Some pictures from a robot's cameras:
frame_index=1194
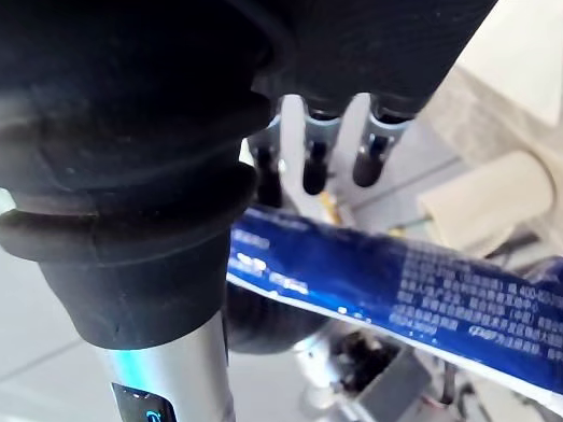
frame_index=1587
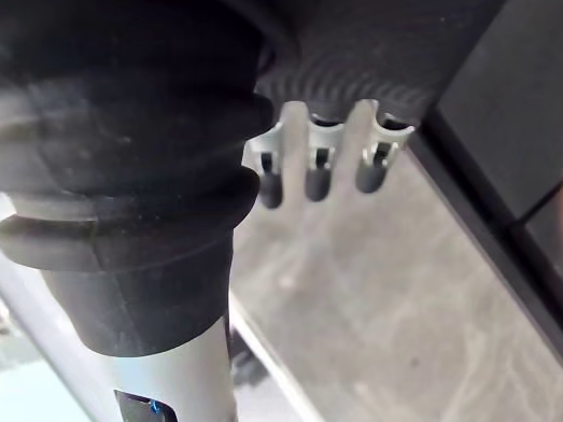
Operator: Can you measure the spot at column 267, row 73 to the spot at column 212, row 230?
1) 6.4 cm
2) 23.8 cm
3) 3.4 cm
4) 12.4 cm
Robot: 3) 3.4 cm
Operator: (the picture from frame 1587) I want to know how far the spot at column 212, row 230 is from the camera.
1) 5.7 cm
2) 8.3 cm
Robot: 1) 5.7 cm
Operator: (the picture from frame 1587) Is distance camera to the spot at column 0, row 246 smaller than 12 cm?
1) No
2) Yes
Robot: 2) Yes
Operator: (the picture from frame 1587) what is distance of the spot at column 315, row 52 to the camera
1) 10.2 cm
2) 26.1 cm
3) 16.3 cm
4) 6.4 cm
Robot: 4) 6.4 cm
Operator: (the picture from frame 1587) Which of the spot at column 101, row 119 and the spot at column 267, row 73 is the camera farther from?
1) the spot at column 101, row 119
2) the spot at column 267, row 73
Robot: 2) the spot at column 267, row 73
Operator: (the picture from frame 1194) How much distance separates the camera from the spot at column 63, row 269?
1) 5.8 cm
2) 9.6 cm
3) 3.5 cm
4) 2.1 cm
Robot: 1) 5.8 cm
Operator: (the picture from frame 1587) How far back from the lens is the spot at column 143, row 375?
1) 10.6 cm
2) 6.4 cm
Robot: 2) 6.4 cm
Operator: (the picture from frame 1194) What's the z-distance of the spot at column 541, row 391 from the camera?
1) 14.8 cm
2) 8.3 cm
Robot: 2) 8.3 cm
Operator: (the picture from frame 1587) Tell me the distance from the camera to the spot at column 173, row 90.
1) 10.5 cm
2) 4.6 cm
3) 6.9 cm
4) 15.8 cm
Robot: 2) 4.6 cm
